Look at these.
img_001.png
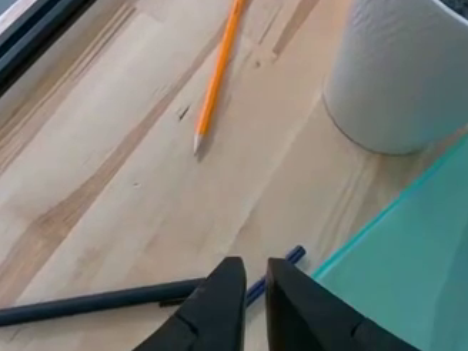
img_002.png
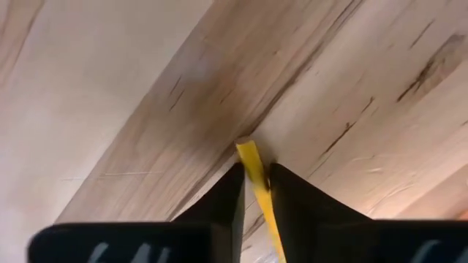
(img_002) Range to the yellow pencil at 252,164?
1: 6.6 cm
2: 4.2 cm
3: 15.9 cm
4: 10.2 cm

4

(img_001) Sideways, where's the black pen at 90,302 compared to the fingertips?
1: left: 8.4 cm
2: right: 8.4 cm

1

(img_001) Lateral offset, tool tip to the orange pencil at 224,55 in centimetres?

Left: 0.8 cm

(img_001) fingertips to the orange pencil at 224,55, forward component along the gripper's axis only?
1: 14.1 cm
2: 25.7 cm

2

